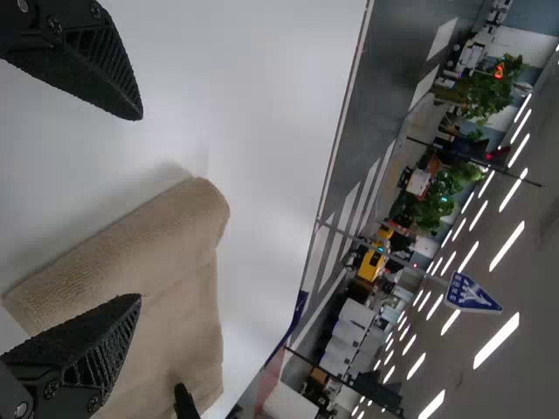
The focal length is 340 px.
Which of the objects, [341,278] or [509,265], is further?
[341,278]

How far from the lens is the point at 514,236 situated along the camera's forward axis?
5.929 meters

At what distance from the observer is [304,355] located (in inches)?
311.48

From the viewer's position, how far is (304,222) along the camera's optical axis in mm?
718

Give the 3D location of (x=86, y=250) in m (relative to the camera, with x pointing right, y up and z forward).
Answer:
(-0.145, -0.033, 0.257)

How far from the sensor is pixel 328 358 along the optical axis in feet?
28.850

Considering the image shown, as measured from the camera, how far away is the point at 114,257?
0.265 meters

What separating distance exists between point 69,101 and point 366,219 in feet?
23.667

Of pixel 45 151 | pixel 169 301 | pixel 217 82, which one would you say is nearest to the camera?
pixel 45 151

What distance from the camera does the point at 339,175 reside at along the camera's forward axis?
412.9 centimetres

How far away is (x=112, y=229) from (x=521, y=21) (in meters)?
10.381

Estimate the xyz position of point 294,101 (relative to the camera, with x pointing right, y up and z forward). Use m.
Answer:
(0.021, 0.139, 0.455)

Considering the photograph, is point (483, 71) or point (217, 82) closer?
point (217, 82)

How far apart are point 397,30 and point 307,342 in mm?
6277

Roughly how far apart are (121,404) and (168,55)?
36.5 centimetres

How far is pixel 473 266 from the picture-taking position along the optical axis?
7162 mm

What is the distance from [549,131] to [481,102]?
1527 millimetres

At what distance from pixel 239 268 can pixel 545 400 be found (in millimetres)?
4551

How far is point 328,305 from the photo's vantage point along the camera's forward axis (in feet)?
26.204

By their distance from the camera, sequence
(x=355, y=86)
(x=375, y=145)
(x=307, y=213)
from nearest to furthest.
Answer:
(x=307, y=213) < (x=355, y=86) < (x=375, y=145)

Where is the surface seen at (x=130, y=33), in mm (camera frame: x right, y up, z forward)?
(-96, 112, 220)

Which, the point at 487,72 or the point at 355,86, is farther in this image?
the point at 487,72

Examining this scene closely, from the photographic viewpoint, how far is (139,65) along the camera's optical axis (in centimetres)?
23.5
